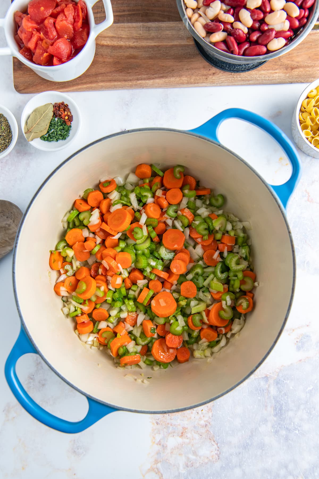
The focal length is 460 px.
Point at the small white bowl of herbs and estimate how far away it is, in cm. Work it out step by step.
Pixel: (50, 121)
Edges: (30, 143), (71, 98)
Apparent span = sqrt((71 - 30)^2 + (143 - 98)^2) = 61 px
Real span ≈ 7.2 cm
Distance = focal length * real span / apparent span = 460 * 7.2 / 61 = 54.3 cm
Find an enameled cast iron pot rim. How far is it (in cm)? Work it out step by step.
Pixel: (75, 155)
Edges: (135, 129), (173, 411)
Apparent span = sqrt((173 - 135)^2 + (411 - 129)^2) = 285 px
Real span ≈ 27.1 cm
Distance = focal length * real span / apparent span = 460 * 27.1 / 285 = 43.7 cm
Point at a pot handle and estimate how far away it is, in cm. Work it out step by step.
Pixel: (269, 129)
Edges: (219, 113), (299, 176)
Apparent span = sqrt((299 - 219)^2 + (176 - 113)^2) = 102 px
Real span ≈ 10.1 cm
Distance = focal length * real span / apparent span = 460 * 10.1 / 102 = 45.5 cm
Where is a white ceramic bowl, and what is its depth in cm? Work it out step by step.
Pixel: (52, 100)
Edges: (44, 91), (61, 149)
Apparent span = sqrt((61 - 44)^2 + (149 - 91)^2) = 60 px
Real span ≈ 7.1 cm
Distance = focal length * real span / apparent span = 460 * 7.1 / 60 = 54.4 cm
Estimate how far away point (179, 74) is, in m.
0.55
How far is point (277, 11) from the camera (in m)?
0.48
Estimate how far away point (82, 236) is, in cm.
52.1
